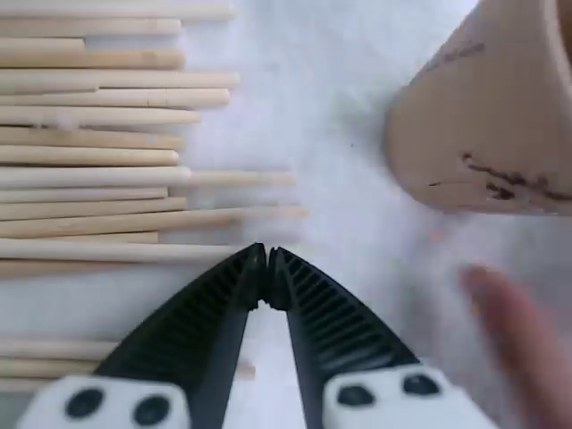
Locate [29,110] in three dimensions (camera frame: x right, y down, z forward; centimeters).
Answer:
(-8.2, -3.2, 13.2)

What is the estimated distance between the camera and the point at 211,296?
10.8cm

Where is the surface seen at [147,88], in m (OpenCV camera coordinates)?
(-0.046, -0.041, 0.140)

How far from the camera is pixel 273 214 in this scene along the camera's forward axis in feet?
0.475

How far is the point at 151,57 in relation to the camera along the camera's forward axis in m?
0.137

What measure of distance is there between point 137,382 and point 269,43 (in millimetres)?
121

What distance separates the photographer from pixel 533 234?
0.521ft

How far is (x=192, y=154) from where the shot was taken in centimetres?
14.3

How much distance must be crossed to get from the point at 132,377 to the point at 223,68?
107 millimetres

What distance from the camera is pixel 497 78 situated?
0.083 meters

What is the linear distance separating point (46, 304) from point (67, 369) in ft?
0.073

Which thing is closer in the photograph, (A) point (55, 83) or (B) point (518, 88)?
(B) point (518, 88)

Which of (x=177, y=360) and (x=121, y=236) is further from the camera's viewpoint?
(x=121, y=236)

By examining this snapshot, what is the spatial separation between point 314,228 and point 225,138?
0.046 meters

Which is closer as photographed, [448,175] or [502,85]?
[502,85]

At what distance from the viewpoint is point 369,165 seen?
15.2 centimetres

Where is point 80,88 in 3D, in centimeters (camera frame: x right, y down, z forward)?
(-6.6, -4.0, 13.4)

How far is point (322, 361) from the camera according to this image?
0.085 meters

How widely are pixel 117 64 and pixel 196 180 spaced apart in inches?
1.81

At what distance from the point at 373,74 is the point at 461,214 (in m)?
0.063

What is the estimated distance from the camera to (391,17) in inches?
6.20
